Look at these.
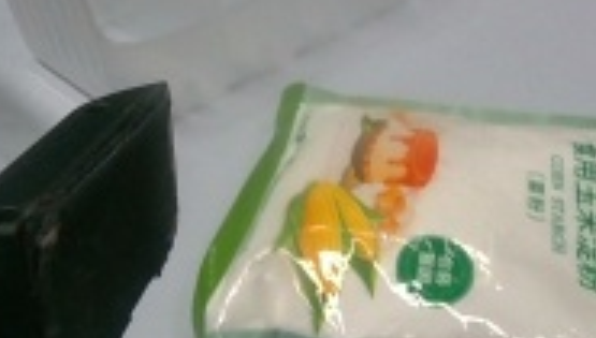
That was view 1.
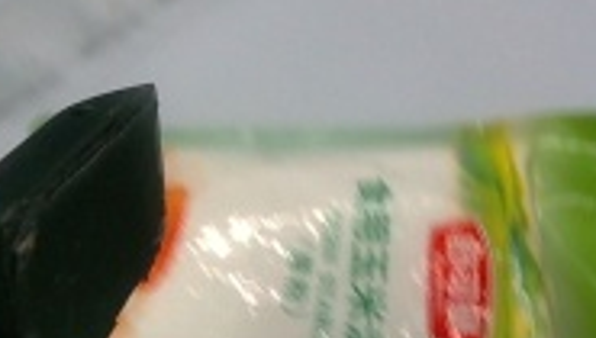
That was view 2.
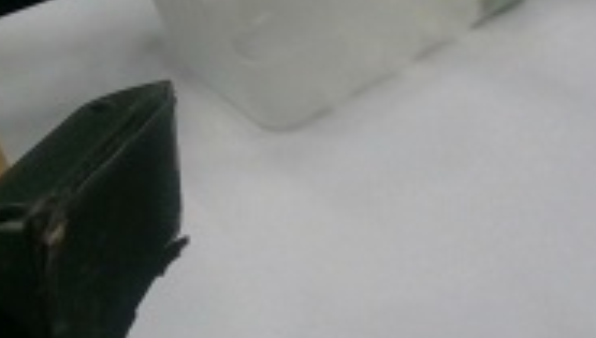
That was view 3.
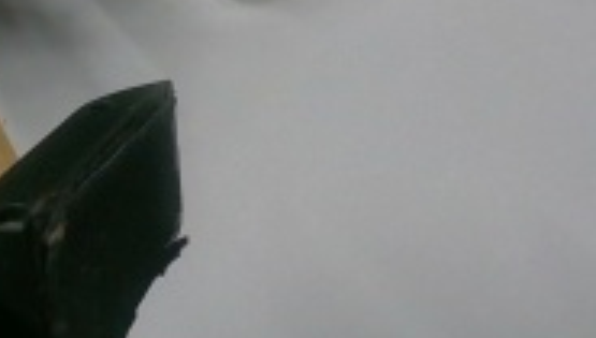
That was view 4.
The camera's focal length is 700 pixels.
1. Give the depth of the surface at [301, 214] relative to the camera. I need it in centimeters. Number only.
26.1
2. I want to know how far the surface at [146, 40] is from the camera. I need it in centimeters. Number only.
35.3
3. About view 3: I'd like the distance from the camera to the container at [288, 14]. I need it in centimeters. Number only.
43.8
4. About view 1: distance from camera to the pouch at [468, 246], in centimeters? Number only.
24.0
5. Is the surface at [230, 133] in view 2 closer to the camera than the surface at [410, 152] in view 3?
Yes.
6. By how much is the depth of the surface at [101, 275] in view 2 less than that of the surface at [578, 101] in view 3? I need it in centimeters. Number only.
28.9
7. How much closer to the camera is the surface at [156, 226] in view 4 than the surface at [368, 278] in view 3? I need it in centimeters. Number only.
21.6
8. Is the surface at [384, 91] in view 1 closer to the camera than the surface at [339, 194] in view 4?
No.
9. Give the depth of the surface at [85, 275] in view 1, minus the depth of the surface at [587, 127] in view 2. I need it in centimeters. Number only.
-17.6
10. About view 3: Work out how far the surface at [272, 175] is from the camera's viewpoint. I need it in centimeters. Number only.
37.5
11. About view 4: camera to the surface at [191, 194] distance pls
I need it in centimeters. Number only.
27.7
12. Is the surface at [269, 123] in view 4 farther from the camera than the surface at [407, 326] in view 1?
Yes.
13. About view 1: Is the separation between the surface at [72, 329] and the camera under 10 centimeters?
Yes.
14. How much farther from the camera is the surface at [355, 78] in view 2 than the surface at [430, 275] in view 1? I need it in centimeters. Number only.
7.9
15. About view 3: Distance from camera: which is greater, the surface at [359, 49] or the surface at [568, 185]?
surface at [359, 49]
